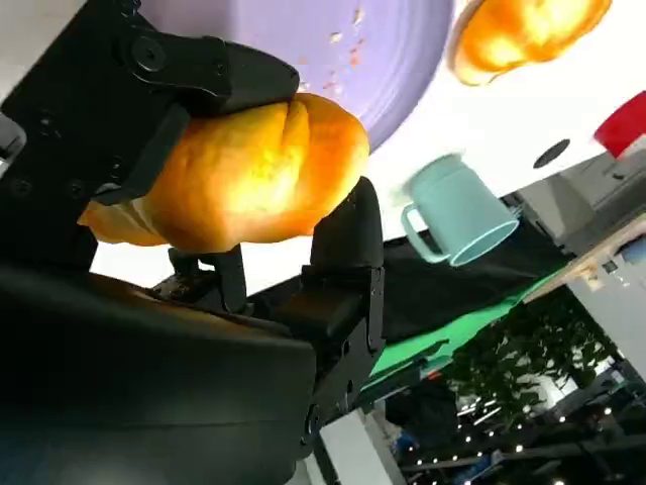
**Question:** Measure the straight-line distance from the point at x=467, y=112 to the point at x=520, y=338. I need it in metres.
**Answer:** About 3.857m.

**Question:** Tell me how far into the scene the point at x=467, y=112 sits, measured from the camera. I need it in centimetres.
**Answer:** About 34.7cm.

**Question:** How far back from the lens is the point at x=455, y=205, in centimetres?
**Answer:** About 37.7cm.

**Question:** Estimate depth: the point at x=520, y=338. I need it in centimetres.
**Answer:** About 366.4cm.

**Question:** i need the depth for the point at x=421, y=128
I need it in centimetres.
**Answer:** About 33.5cm.

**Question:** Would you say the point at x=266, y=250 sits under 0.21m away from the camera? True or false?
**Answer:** False.

